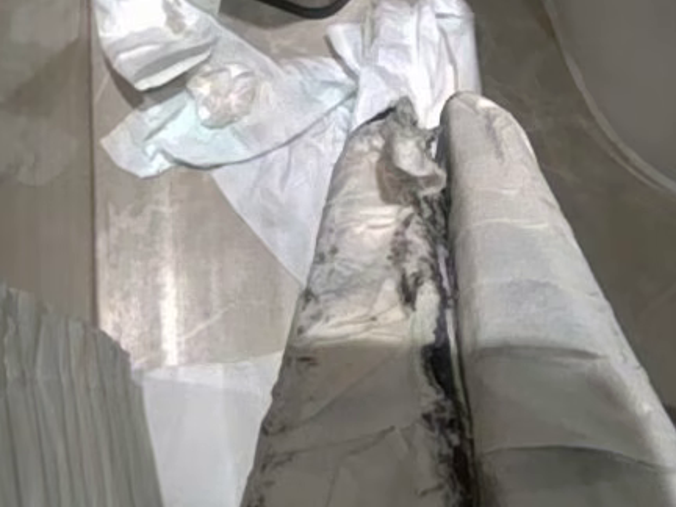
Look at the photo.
<question>how far away is the spot at column 152, row 418 from the camera in this shot
Use centimeters.</question>
<answer>66.3 centimetres</answer>
<question>Give me the range from the camera to the spot at column 470, row 44. Use centimeters.</question>
<answer>70.6 centimetres</answer>
<question>camera to the spot at column 216, row 36 distance pls
Use centimeters.</question>
<answer>69.4 centimetres</answer>
<question>Compute the norm of the vector from the spot at column 675, row 74 to the spot at column 216, row 36. Use centimeters.</question>
<answer>30.4 centimetres</answer>
<question>Who is nearer to the camera, the spot at column 39, row 155 or the spot at column 504, row 14?</question>
<answer>The spot at column 39, row 155</answer>
<question>What's the spatial distance between the spot at column 504, row 14 and the spot at column 152, row 418 (centimeters)?</question>
<answer>37.3 centimetres</answer>
<question>Distance, the spot at column 470, row 44 to the spot at column 39, row 155 (centimeters)?</question>
<answer>30.4 centimetres</answer>
